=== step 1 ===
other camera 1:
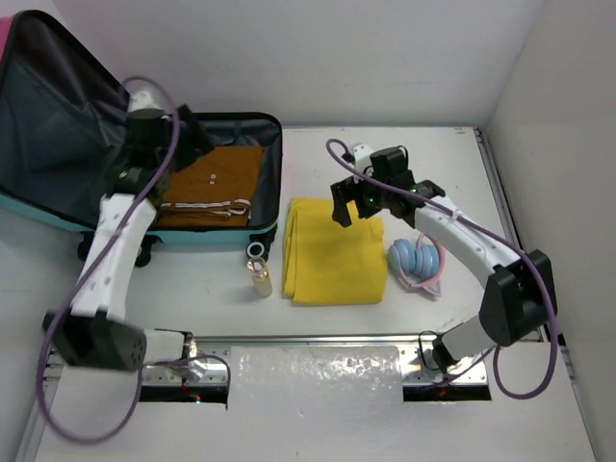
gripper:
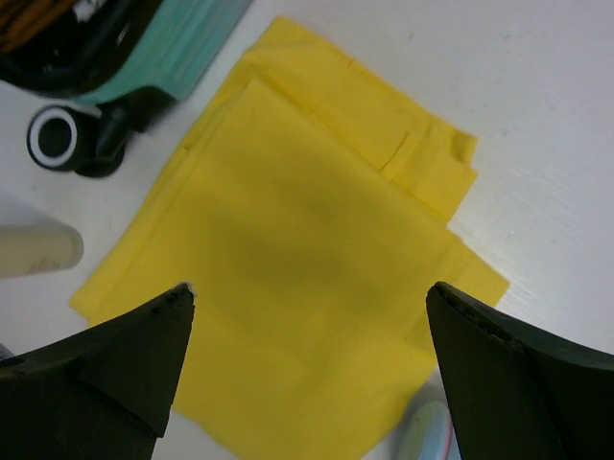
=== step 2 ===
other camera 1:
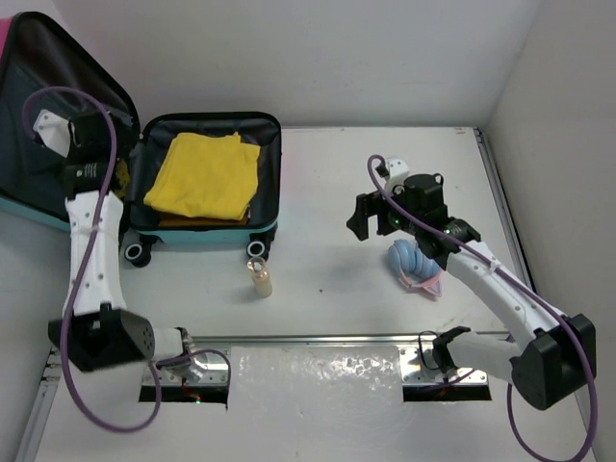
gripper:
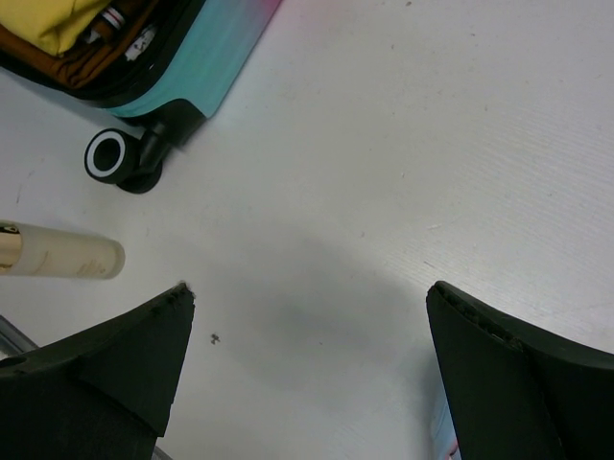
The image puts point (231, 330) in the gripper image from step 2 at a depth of 0.349 m.
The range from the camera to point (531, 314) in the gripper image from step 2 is 0.297 m.
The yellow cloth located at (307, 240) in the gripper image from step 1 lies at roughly 0.288 m from the camera.
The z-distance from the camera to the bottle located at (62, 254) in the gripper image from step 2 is 0.314 m.
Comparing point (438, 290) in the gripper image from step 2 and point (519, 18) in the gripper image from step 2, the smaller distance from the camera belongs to point (438, 290) in the gripper image from step 2.
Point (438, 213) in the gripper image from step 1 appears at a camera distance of 0.283 m.
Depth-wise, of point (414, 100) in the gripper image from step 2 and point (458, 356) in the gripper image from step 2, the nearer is point (458, 356) in the gripper image from step 2.
